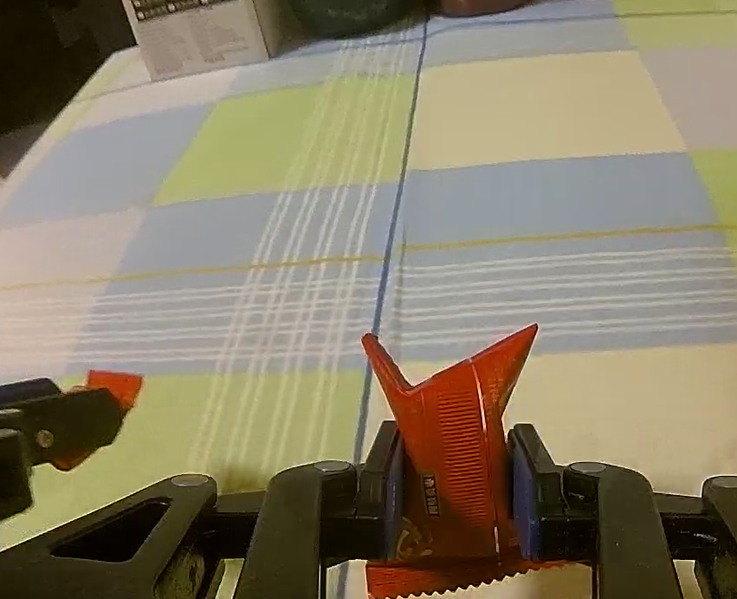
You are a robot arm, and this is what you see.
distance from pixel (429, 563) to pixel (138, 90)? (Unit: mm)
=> 595 mm
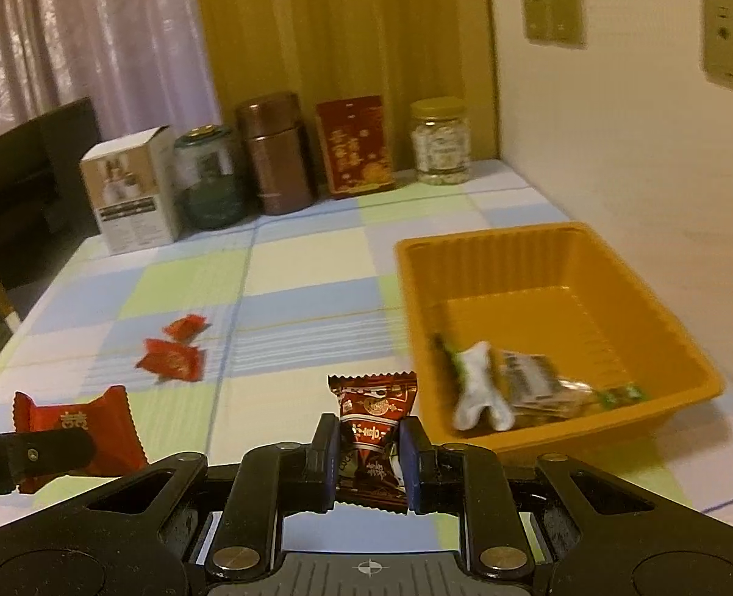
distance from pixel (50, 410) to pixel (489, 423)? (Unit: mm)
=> 282 mm
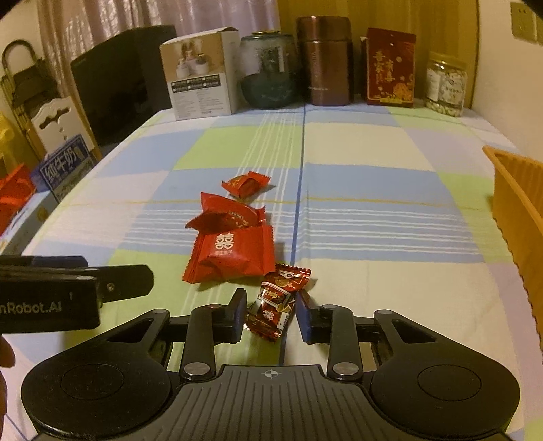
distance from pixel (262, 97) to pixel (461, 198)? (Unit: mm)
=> 400 mm
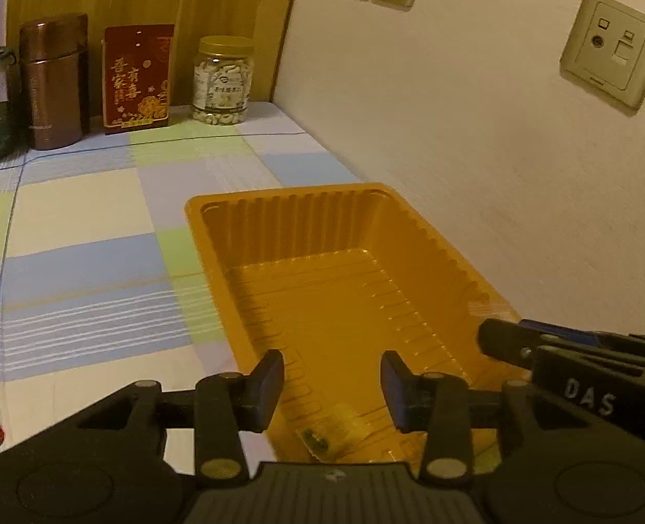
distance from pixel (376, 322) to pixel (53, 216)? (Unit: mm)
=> 363 mm
